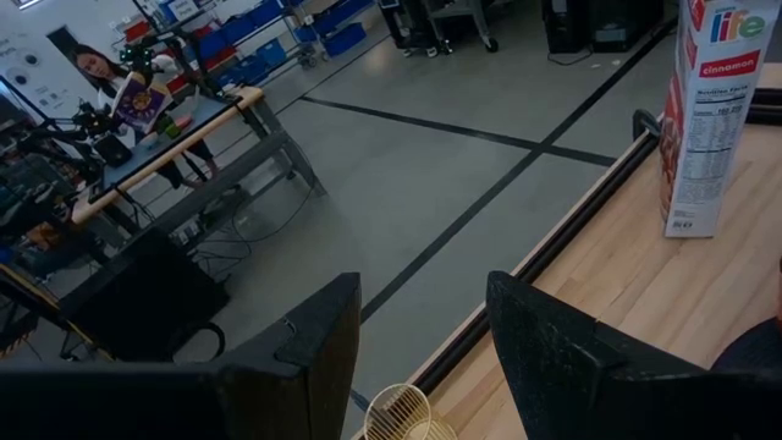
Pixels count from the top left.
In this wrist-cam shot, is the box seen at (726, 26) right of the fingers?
Yes.
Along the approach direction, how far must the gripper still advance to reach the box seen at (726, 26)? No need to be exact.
0.31 m.
